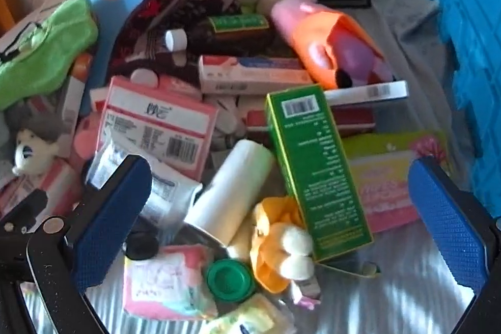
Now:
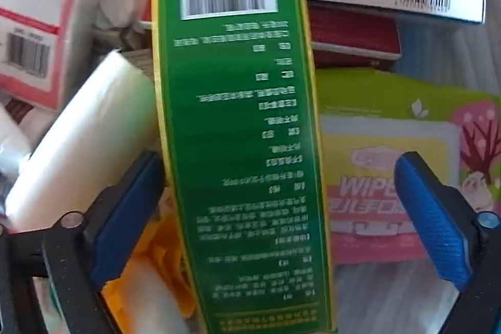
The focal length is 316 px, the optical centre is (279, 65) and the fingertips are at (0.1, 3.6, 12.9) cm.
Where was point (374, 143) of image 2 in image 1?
[371, 167]
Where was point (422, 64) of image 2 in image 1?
[389, 124]
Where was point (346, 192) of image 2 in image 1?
[364, 191]
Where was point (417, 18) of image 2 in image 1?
[378, 102]
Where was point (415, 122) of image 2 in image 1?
[390, 153]
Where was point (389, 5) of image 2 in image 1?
[362, 100]
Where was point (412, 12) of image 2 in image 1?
[374, 100]
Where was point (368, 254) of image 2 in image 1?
[384, 221]
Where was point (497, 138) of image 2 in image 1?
[439, 150]
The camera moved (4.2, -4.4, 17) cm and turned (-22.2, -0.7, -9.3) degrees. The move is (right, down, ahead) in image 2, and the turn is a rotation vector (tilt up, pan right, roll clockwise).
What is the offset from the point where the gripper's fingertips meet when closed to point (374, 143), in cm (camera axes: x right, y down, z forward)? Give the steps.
Match in image 1: (371, 167)
Lens distortion: too large to triangulate
Depth by eye ≈ 15.7 cm
Right of the camera ≈ 5.0 cm
Down from the camera ≈ 4.1 cm
Offset = (right, down, depth) - fingertips = (5.0, 4.1, 15.7) - (0.1, 3.6, 12.9) = (4.9, 0.5, 2.8) cm
Is that point where the fingertips would close? no
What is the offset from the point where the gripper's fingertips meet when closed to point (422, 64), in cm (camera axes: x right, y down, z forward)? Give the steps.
Match in image 1: (389, 124)
Lens distortion: too large to triangulate
Depth by eye ≈ 19.3 cm
Right of the camera ≈ 9.5 cm
Down from the camera ≈ 0.0 cm
Offset = (right, down, depth) - fingertips = (9.5, 0.0, 19.3) - (0.1, 3.6, 12.9) = (9.4, -3.6, 6.4) cm
Is that point where the fingertips would close? no
